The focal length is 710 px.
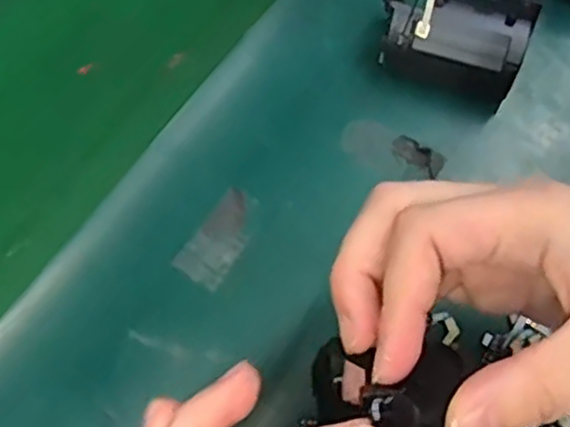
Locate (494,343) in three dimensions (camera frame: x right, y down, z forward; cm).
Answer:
(8.8, 5.3, 29.5)

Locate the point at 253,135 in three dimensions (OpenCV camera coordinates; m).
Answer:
(-0.013, -0.038, 0.337)

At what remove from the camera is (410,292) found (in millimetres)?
204

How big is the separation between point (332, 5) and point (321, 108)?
0.06 metres

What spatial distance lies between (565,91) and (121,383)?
0.24 meters

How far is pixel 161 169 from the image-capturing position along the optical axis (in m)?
0.33

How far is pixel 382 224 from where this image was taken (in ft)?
0.72

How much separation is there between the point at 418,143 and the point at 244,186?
84 mm

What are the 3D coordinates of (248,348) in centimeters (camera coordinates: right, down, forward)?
(-1.3, 5.5, 30.8)

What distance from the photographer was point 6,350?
1.010ft

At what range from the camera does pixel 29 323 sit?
1.021 ft

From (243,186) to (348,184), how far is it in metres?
0.05

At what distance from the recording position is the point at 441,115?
0.34m

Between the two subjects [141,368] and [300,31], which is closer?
[141,368]

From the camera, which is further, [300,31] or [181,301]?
[300,31]

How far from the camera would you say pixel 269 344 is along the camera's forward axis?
0.31 metres

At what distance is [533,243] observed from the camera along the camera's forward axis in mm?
199

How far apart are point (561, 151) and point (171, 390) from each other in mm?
204

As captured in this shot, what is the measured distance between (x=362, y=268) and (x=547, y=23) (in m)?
0.21

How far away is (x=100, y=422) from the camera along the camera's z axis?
0.987 ft
